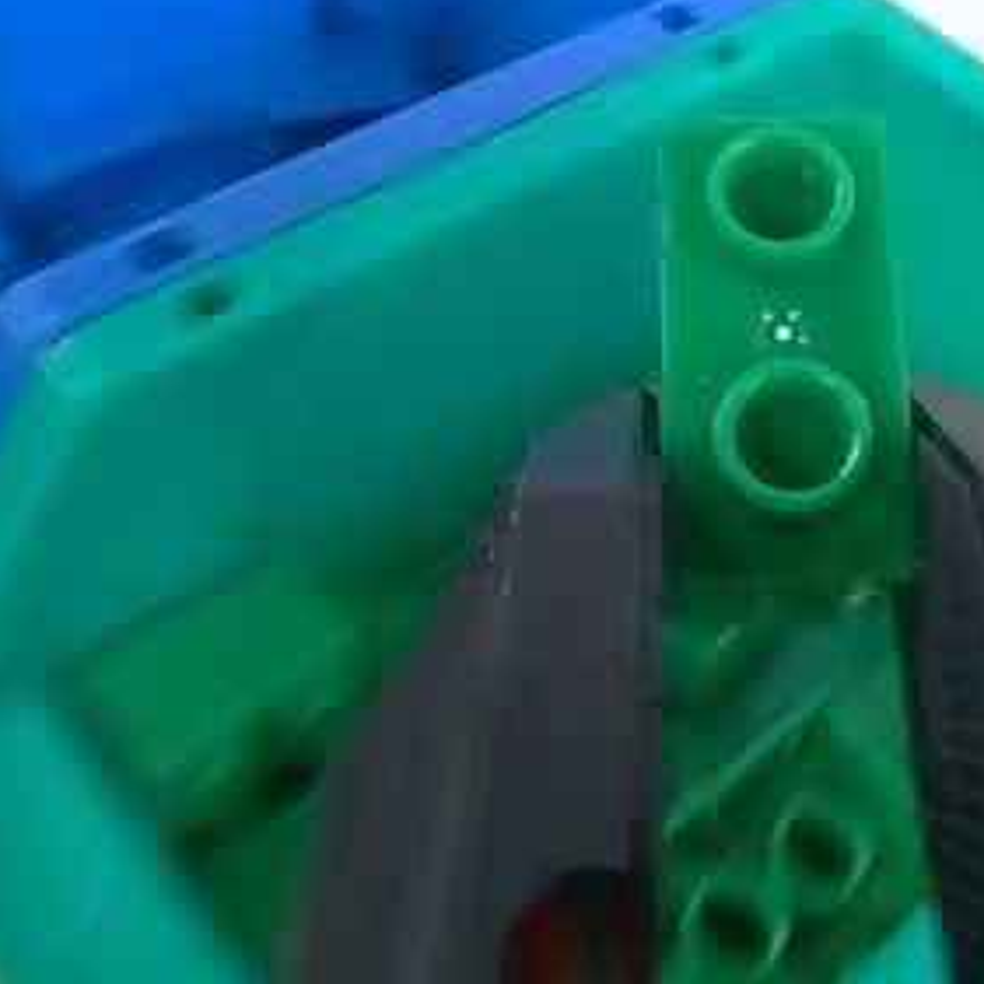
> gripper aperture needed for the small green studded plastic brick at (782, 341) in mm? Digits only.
16
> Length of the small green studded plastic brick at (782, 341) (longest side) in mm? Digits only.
34
